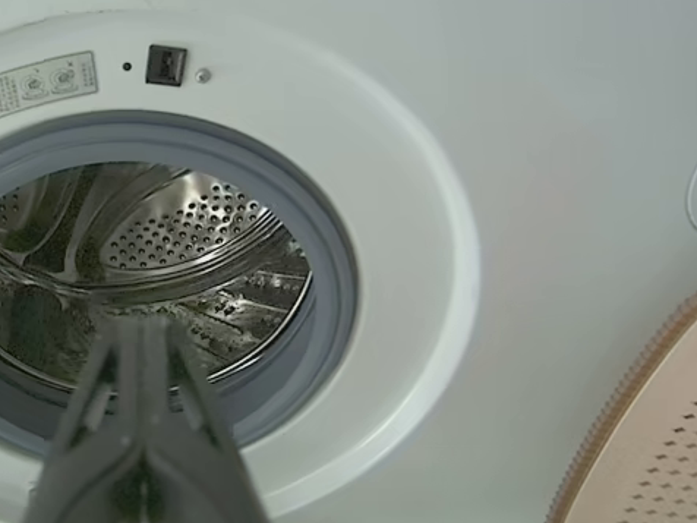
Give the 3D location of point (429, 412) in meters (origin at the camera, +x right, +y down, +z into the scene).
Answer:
(0.060, 0.120, 0.612)

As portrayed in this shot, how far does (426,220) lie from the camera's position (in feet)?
1.70

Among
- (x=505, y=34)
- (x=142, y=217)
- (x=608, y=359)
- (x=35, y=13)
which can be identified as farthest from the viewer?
(x=142, y=217)

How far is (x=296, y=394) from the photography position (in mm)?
596

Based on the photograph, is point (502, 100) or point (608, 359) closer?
point (502, 100)

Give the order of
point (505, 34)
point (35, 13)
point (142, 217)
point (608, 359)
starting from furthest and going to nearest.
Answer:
point (142, 217)
point (608, 359)
point (505, 34)
point (35, 13)

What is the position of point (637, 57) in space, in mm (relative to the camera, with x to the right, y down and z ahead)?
(153, -112, 468)

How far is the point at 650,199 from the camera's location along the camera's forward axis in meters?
0.53

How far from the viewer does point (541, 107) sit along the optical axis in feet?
1.54

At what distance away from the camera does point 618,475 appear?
58.8 centimetres

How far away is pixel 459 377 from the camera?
59.6 cm

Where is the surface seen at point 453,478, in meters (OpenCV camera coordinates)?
(0.086, 0.189, 0.674)

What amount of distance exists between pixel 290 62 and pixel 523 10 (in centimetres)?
12.3

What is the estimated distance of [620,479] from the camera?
0.59 m

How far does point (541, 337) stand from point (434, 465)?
15.0cm

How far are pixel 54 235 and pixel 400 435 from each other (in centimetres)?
50.4

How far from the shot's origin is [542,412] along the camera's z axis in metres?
0.64

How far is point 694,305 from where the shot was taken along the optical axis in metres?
0.51

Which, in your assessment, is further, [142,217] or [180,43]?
[142,217]

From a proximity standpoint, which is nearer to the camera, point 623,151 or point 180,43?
point 180,43

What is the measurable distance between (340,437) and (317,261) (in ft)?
0.64

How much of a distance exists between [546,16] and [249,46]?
15.8 cm

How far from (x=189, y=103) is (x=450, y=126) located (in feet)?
0.50
